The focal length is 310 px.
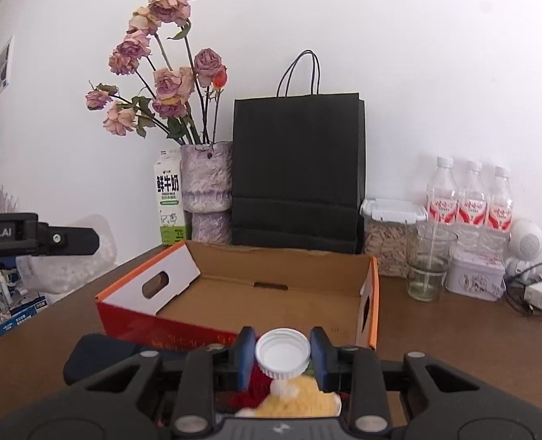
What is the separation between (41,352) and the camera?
0.316 metres

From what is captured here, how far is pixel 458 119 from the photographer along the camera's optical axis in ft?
1.660

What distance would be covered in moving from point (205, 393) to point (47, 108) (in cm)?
147.4

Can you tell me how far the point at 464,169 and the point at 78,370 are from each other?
672 mm

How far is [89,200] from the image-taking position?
1010mm

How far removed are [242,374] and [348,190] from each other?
463 mm

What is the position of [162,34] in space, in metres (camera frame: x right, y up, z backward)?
(-0.304, 0.532, -0.711)

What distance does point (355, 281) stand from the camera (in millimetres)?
459

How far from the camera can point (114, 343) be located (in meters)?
0.261

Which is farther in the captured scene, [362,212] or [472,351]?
[362,212]

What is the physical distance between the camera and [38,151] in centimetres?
111.6

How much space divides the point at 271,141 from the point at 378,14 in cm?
37.1

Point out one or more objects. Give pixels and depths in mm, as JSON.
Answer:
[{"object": "brown table", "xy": [467, 335], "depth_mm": 339}, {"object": "white-capped bottle", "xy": [282, 354], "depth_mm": 114}, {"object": "orange-edged cardboard box", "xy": [282, 282], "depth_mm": 496}]

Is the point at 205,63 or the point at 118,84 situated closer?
the point at 205,63

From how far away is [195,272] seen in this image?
535 mm

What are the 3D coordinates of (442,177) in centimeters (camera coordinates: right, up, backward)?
(32.1, 9.0, -51.3)

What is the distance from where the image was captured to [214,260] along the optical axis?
1.711 ft

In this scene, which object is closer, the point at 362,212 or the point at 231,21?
the point at 362,212
